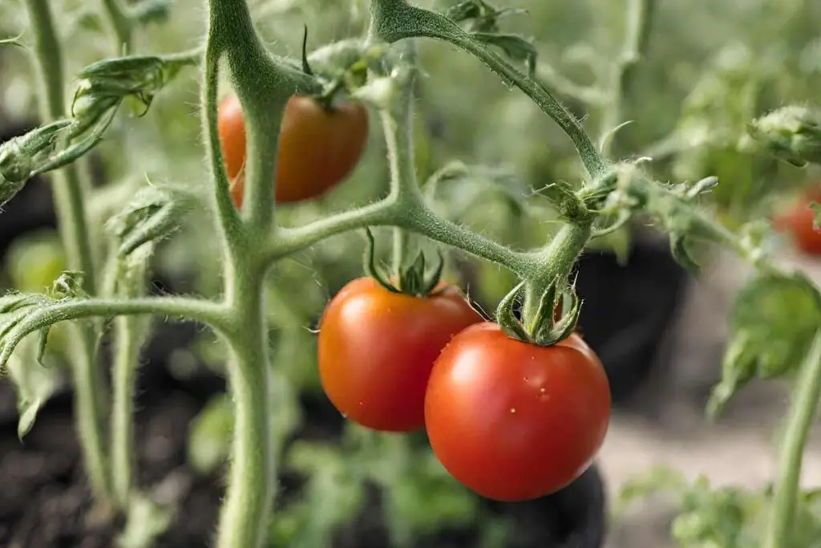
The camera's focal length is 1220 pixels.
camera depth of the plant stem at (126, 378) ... 66.6 cm.
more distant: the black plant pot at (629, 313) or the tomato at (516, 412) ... The black plant pot.
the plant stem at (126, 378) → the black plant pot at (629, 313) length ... 49.9 cm.
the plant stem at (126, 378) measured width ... 1.2 cm.
